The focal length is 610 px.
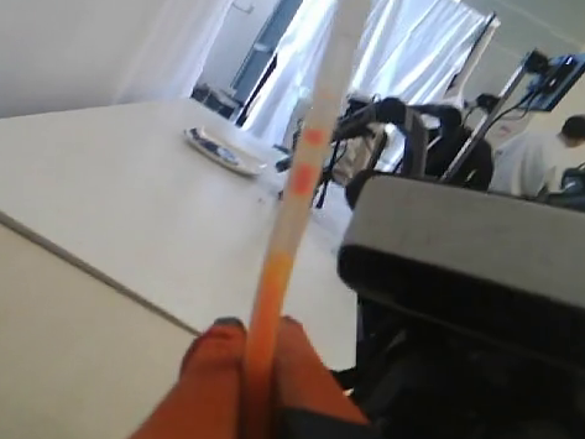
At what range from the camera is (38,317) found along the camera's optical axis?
53.5 centimetres

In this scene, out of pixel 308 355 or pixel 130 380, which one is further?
pixel 130 380

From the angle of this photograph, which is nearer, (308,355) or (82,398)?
(308,355)

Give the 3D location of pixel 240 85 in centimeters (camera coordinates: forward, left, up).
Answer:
(398.6, 34.3, 88.5)

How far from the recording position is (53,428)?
437 mm

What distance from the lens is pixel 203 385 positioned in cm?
8.9

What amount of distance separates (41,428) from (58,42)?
2.381 ft

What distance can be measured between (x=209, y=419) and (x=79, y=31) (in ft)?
3.443

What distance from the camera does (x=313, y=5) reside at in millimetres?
3926

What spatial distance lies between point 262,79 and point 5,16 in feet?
10.532

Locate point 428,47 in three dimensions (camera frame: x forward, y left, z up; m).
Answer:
(3.889, -0.855, 1.086)

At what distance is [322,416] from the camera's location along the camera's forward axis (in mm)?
83

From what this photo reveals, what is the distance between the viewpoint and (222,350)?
100 millimetres

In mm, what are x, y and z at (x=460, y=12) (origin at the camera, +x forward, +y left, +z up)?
(3913, -1059, 1307)

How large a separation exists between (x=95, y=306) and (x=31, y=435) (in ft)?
0.615

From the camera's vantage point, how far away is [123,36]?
1149 mm

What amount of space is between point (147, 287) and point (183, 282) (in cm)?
6.6

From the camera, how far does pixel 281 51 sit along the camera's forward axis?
3950mm

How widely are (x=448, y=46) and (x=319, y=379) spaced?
4.085 metres

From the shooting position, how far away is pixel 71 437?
0.440 m
